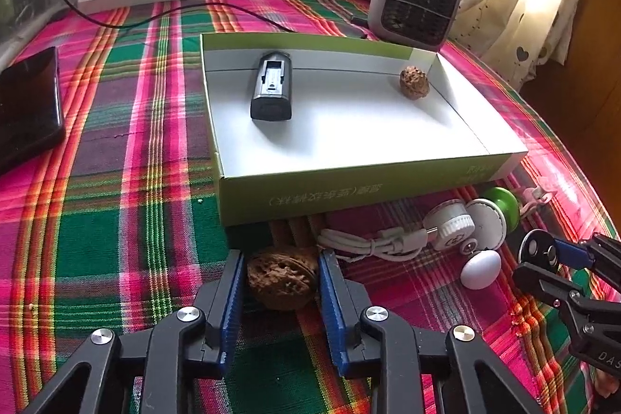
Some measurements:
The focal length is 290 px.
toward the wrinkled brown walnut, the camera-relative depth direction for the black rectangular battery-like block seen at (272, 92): closer
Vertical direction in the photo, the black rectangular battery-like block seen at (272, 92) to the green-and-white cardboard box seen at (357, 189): down.
